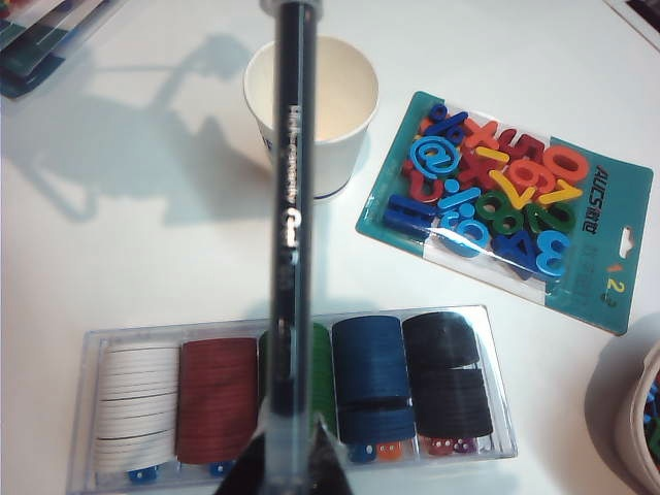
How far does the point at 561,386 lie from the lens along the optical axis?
0.906 ft

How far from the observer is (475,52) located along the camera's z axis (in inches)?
14.84

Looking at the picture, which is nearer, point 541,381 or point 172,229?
point 541,381

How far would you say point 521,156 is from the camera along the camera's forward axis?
0.327 metres

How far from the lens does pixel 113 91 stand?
34.5 centimetres

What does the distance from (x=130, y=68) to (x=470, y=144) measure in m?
0.257

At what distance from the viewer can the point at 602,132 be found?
0.351 m

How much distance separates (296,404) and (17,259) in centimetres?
28.4

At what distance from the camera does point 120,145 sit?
1.072 ft

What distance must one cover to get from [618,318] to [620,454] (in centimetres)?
8.0

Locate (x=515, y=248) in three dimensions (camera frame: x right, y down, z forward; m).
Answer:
(0.113, 0.001, 0.296)

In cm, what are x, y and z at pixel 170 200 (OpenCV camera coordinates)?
(-11.0, -3.0, 31.2)

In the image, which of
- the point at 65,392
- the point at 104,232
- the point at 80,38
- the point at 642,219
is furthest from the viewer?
the point at 80,38

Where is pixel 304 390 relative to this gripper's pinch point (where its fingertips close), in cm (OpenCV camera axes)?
(0.3, -1.2, -1.4)

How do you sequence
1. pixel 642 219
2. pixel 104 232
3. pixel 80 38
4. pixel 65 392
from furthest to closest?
pixel 80 38
pixel 642 219
pixel 104 232
pixel 65 392

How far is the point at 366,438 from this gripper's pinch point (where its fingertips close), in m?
0.142

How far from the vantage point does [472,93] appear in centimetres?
36.0

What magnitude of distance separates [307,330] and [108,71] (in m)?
0.347

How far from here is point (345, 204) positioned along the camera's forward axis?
317 mm

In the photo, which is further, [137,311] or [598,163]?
[598,163]

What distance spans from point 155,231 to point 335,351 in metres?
0.144

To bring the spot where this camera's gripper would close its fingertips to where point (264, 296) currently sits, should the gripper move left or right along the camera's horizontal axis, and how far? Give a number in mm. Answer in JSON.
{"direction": "left", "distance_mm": 35}

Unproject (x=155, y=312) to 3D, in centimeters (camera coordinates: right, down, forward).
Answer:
(-10.8, 4.0, 28.2)

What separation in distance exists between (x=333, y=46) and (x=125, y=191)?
0.165 metres

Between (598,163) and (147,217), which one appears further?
(598,163)

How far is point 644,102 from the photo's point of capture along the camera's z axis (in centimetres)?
36.4

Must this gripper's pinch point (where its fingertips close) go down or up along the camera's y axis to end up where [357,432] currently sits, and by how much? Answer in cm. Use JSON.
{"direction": "down", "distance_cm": 5.3}
